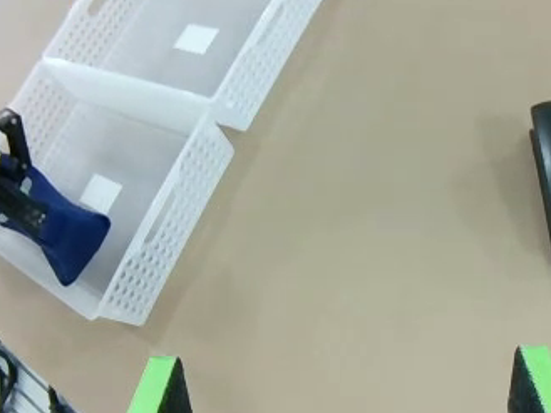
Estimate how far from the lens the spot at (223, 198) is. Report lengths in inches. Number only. 22.7
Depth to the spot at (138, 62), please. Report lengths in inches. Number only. 28.0
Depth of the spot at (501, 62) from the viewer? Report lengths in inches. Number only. 20.0
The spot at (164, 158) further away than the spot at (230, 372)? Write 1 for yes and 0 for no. 1
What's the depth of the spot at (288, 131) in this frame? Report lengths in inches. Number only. 22.7
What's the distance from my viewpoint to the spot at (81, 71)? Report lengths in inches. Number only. 25.2
